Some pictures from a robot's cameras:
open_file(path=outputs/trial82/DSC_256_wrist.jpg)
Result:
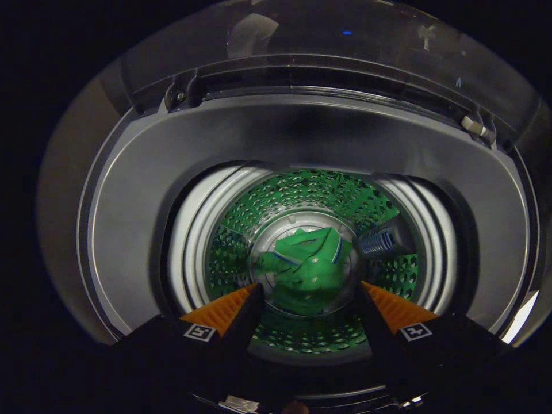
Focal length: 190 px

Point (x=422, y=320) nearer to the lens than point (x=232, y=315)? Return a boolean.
true
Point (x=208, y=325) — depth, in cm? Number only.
8.4
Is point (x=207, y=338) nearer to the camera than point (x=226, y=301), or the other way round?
point (x=207, y=338)
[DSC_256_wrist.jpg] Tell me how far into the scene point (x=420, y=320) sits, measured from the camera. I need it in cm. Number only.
6.2
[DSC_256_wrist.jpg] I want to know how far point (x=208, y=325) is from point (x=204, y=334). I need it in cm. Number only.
1.9
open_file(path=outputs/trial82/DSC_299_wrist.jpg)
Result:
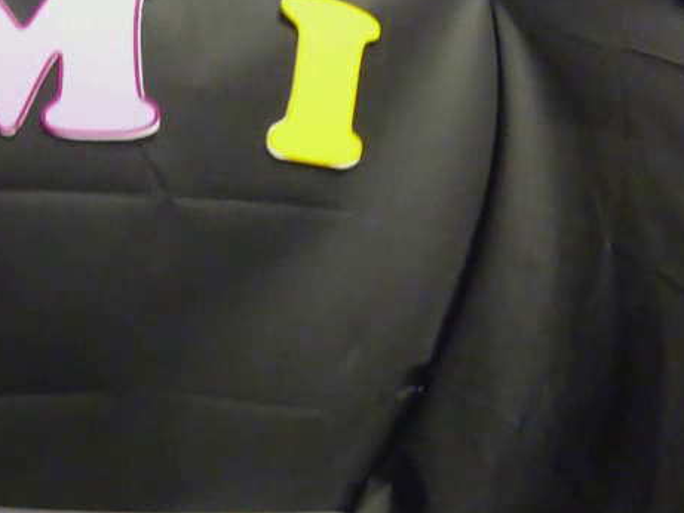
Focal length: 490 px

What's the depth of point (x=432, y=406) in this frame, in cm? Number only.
84.9
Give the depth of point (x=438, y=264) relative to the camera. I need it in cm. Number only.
81.4
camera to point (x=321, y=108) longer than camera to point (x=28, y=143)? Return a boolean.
true
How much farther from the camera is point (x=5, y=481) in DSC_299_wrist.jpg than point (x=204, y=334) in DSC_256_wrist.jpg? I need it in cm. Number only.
49.9
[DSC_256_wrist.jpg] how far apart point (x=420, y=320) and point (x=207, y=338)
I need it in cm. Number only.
11.4
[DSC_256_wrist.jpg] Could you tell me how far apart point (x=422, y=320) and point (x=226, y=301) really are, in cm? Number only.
13.2
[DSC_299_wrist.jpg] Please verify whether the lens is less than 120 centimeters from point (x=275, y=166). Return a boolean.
true
